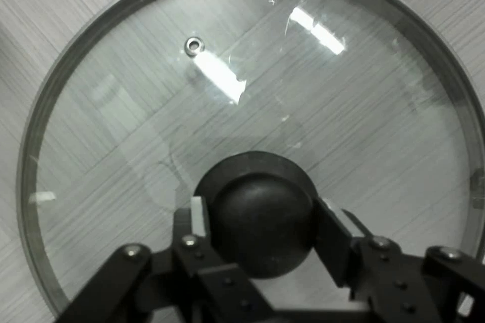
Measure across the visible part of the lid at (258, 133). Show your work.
Real size ≈ 24.4 cm
Edge pixels: (19, 164), (479, 105)
Size in pixels = √((479 − 19)² + (164 − 105)²) = 464 px
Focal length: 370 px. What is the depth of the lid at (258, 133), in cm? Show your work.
Distance from the camera = focal length × real size / size in pixels = 370 × 24.4 / 464 = 19.5 cm
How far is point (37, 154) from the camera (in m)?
0.208
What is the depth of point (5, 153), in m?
0.210
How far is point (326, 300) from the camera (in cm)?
21.1
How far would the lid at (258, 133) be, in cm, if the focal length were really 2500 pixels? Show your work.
Distance from the camera = focal length × real size / size in pixels = 2500 × 24.4 / 464 = 131.5 cm
